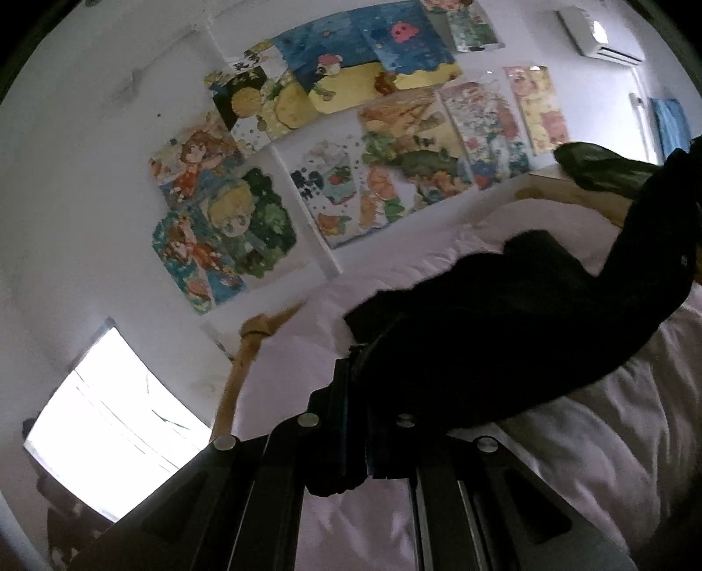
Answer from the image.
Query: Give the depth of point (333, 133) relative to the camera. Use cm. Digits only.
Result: 65.5
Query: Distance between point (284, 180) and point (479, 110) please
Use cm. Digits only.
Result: 66.4
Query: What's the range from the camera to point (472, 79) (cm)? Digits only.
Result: 59.5
